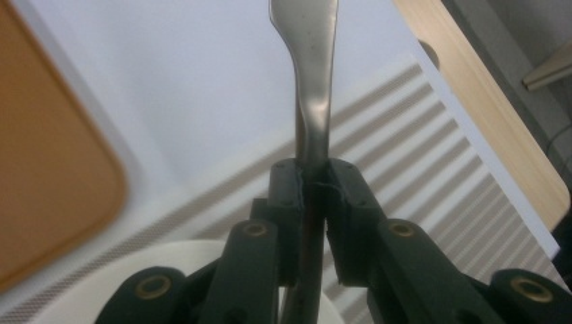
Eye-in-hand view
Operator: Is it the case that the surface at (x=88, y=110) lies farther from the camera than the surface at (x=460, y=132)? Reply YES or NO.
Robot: NO
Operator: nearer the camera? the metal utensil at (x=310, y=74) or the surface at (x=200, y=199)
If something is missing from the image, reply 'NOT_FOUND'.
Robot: metal utensil at (x=310, y=74)
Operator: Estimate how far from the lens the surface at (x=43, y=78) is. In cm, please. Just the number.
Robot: 20.7
